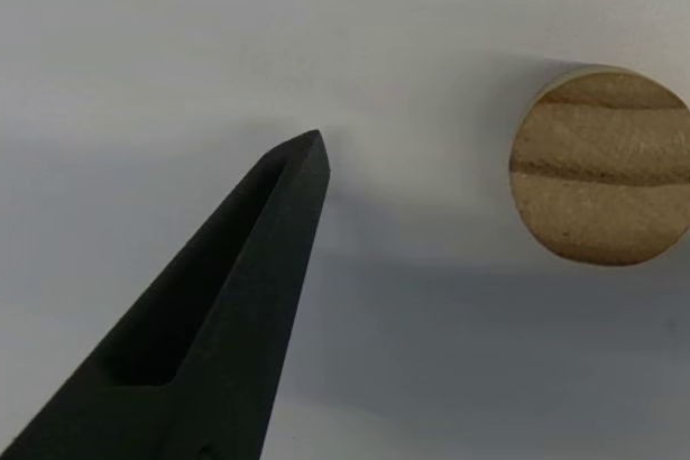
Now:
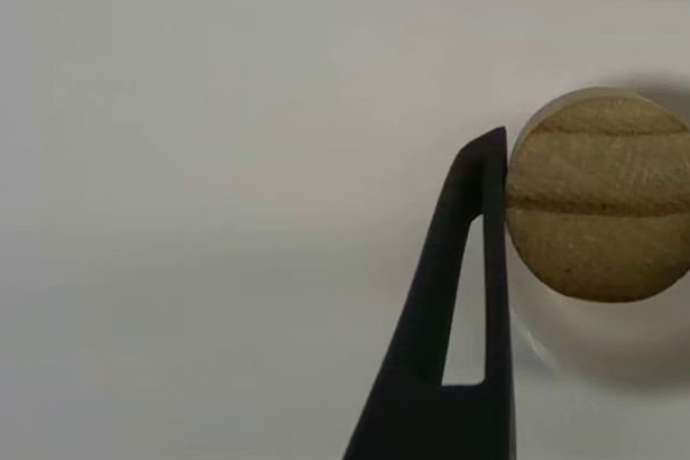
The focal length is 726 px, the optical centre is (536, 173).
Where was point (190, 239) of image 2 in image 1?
out of view
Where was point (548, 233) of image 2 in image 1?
on the gripper
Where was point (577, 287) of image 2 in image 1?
on the gripper
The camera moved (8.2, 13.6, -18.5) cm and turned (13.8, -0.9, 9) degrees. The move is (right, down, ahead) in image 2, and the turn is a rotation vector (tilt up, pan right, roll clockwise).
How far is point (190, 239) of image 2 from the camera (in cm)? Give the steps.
Match in image 1: out of view, so can't triangulate
Depth ~ 33.1 cm
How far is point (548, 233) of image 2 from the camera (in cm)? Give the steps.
Match in image 1: it moves with the camera, so can't triangulate
Depth ~ 10.6 cm
